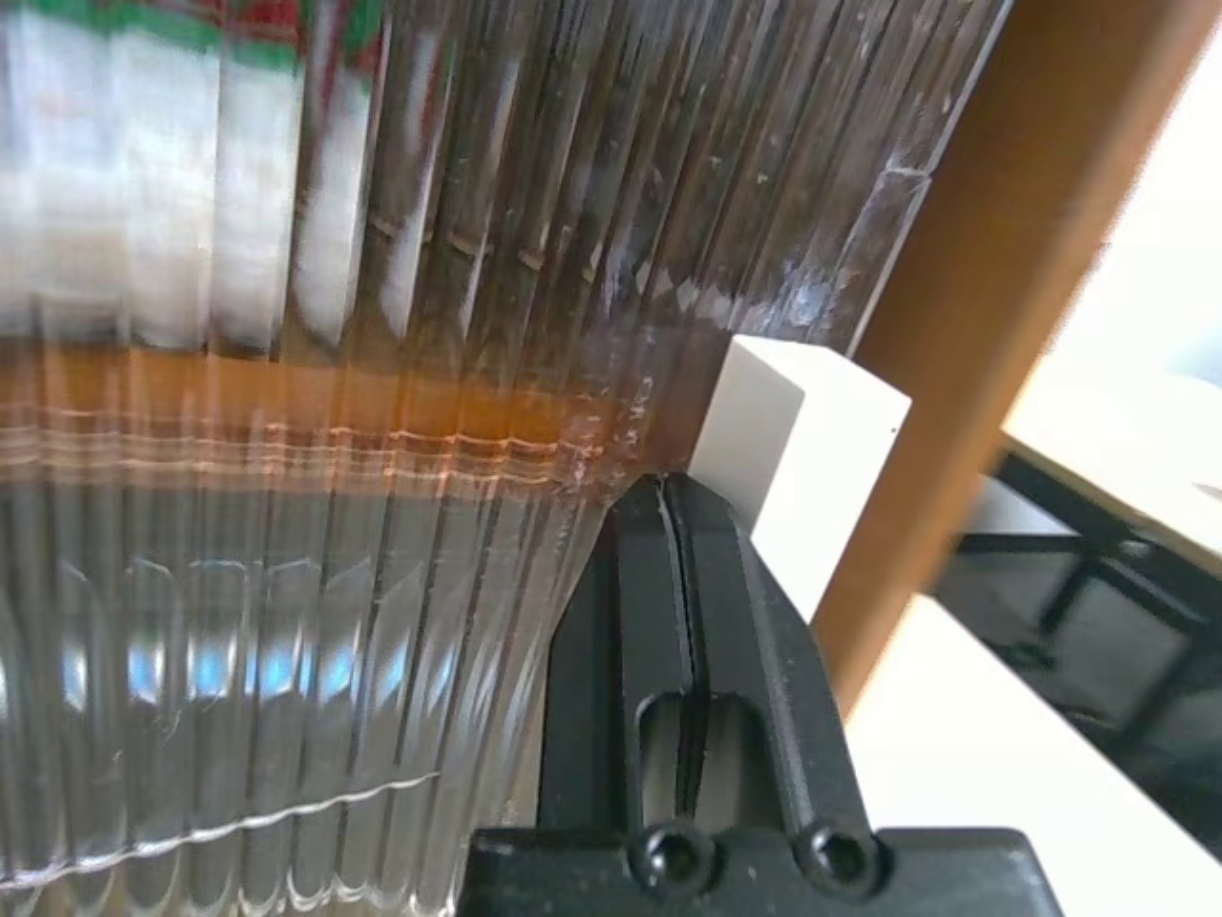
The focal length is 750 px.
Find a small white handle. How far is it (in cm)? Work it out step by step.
Position in the image: (793, 461)
Edges: (700, 430), (863, 506)
Apparent span = sqrt((863 - 700)**2 + (506 - 430)**2) = 180 px
Real span ~ 2.4 cm
Depth = focal length * real span / apparent span = 750 * 2.4 / 180 = 10.0 cm
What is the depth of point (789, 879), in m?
0.066
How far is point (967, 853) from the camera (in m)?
0.066
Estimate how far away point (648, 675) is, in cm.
6.8
